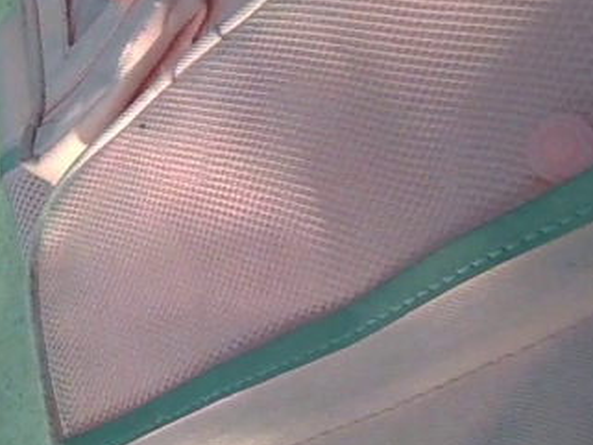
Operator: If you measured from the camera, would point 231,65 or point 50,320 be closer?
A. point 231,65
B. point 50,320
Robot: A
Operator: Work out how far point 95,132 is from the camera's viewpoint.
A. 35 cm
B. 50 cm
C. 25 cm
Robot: C
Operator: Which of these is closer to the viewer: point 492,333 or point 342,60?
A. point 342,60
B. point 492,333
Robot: B
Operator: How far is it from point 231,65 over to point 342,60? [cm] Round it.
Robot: 4 cm
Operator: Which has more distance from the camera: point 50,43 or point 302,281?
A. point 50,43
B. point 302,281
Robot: A
